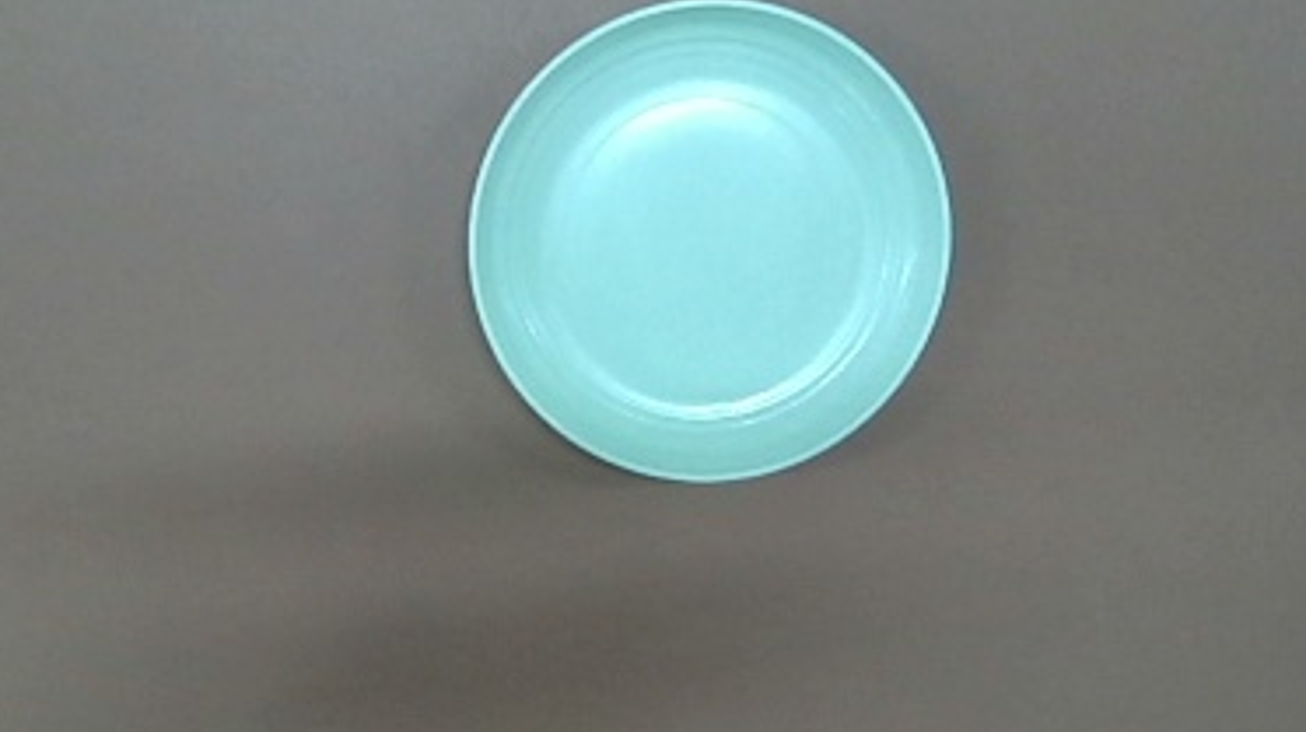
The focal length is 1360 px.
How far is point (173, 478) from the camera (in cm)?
59.0
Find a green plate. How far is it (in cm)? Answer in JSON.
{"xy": [712, 197], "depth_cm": 57.0}
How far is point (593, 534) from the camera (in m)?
0.60
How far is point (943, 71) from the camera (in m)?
0.57
